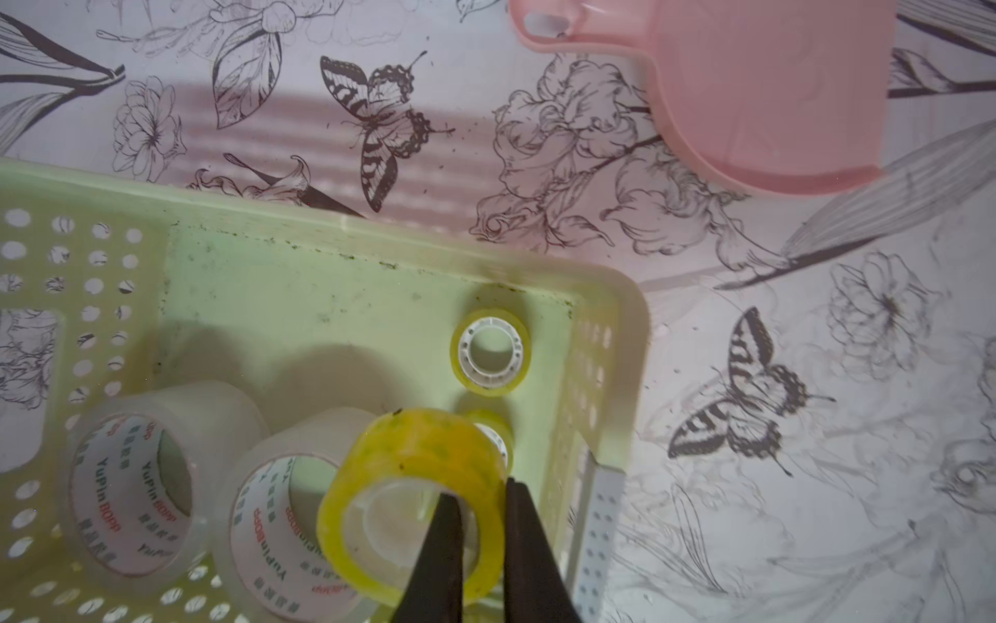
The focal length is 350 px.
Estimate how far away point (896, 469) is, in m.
0.19
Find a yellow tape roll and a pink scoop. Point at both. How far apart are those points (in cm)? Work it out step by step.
Yellow tape roll: pixel (485, 381), depth ≈ 19.7 cm
Pink scoop: pixel (769, 76), depth ≈ 19.3 cm
Difference across the image ≈ 22.2 cm
Depth difference = 19.7 − 19.3 = 0.4 cm
Total distance = √(difference across the image² + depth difference²) = √(22.2² + 0.4²) = 22.2 cm
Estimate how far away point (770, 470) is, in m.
0.20
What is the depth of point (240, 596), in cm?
18.0
